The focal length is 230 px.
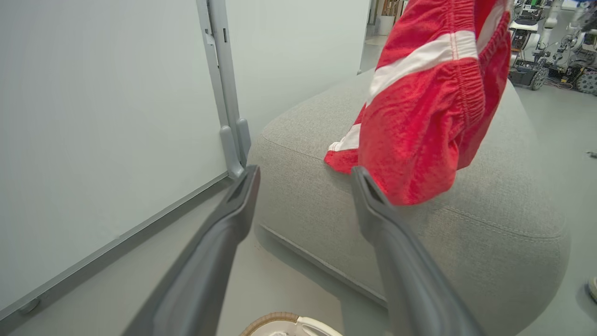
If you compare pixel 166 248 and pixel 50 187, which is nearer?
pixel 50 187

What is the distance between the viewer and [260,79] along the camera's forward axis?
0.748 meters

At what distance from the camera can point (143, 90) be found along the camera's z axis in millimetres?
476

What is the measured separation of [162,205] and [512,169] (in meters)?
0.732

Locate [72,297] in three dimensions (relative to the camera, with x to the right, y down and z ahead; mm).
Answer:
(-469, 282, 451)

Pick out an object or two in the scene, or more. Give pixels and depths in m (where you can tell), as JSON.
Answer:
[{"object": "hanging garment", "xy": [419, 131]}, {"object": "seat", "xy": [489, 233], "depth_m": 0.279}]

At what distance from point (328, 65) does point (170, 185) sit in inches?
32.35

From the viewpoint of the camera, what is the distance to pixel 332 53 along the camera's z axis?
104.0cm

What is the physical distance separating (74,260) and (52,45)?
16.71 inches

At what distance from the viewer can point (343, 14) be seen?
0.998m

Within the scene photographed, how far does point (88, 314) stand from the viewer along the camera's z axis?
1.417ft

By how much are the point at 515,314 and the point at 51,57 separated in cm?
77.1

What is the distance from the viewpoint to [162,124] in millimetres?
535

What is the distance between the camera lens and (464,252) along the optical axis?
290 mm

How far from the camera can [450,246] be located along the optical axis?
0.295 m

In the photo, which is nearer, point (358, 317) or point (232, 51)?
point (358, 317)

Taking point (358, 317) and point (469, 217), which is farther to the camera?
point (358, 317)

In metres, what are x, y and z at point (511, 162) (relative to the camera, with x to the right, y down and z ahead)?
(0.315, -0.001, 0.329)
